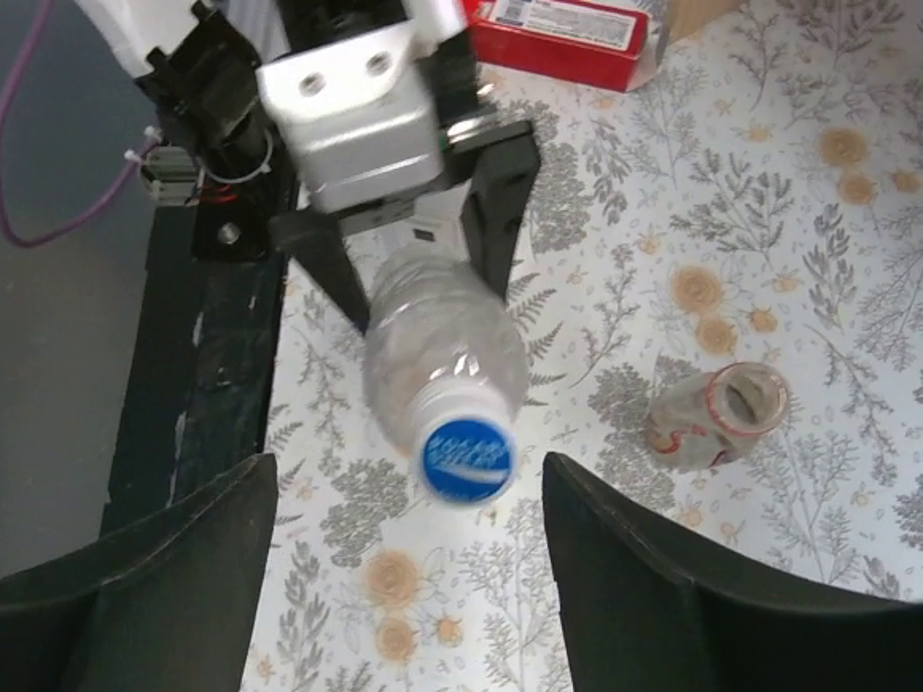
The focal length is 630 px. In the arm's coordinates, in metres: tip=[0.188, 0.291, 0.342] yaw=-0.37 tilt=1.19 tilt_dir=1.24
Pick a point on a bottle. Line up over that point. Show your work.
Bottle: at (447, 369)
Where the gripper would land: (414, 480)
Offset right in the picture ≈ 0.008 m
Offset up in the picture ≈ 0.037 m
Picture right, in the arm's axes = (cos(yaw), sin(yaw)) = (cos(-0.37), sin(-0.37)) = (0.932, -0.362)
Picture up, in the arm's axes = (-sin(yaw), cos(yaw)) = (0.362, 0.932)
Move = offset right * picture right + offset up * picture up = 0.008 * (0.932, -0.362) + 0.037 * (0.362, 0.932) = (0.021, 0.032) m
New position = tip + move = (0.188, 0.291) + (0.021, 0.032) = (0.209, 0.323) m
Distance to move = sqrt(0.021^2 + 0.032^2) = 0.038 m
Lined up before the move (within 0.02 m)? 0.038 >= 0.02, so no
